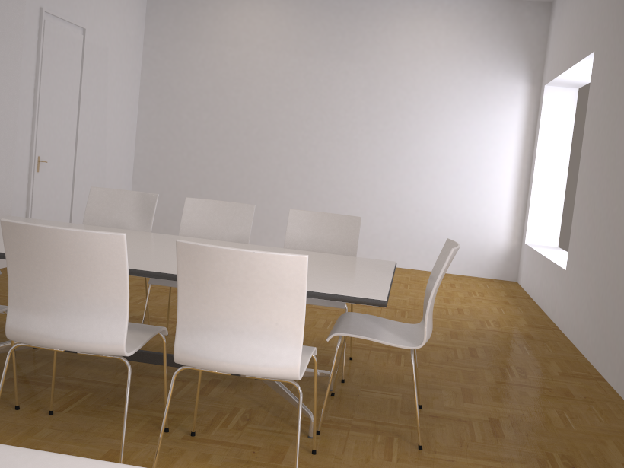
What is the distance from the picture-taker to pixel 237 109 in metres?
8.85

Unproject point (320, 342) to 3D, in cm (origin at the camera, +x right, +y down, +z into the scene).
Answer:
(6, 76, 475)

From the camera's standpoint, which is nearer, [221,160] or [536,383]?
[536,383]

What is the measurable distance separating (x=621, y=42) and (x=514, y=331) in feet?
8.04

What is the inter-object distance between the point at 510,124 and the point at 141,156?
4854 millimetres

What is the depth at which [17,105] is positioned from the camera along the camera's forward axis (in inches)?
242

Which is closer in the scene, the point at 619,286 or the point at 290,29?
the point at 619,286

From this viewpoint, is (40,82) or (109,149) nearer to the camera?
(40,82)

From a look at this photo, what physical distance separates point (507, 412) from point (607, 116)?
2.66m

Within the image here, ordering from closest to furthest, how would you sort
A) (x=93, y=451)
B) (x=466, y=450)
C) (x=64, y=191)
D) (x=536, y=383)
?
(x=93, y=451), (x=466, y=450), (x=536, y=383), (x=64, y=191)

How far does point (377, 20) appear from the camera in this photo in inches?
334

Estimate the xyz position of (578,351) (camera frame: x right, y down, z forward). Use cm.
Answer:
(206, 91, 516)

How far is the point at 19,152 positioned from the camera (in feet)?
21.5

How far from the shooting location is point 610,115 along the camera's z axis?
16.4 feet

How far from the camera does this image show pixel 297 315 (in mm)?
2420

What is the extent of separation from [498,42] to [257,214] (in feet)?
12.4

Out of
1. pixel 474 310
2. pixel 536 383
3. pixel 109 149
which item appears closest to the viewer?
pixel 536 383

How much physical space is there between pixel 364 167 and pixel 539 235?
7.69 ft

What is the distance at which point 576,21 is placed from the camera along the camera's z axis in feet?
21.6

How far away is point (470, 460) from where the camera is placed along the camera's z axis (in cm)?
301

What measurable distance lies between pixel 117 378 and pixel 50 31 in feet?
14.6

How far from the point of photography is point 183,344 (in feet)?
8.21

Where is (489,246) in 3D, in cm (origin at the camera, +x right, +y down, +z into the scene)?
(226, 16, 851)
